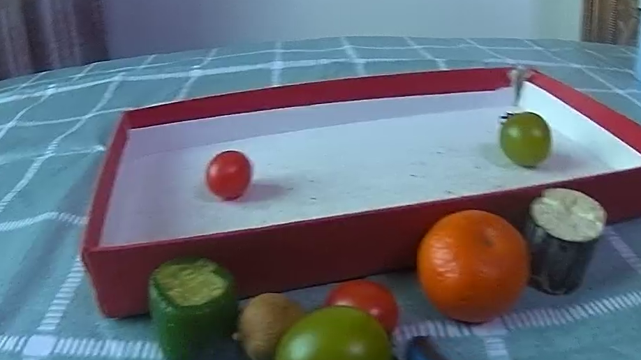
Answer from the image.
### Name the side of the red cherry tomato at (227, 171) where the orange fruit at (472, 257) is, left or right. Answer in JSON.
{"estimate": "right"}

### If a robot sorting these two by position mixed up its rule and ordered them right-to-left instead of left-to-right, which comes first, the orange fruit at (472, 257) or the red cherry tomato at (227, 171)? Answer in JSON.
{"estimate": "the orange fruit"}

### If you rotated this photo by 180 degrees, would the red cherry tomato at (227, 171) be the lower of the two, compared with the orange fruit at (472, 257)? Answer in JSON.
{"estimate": "yes"}

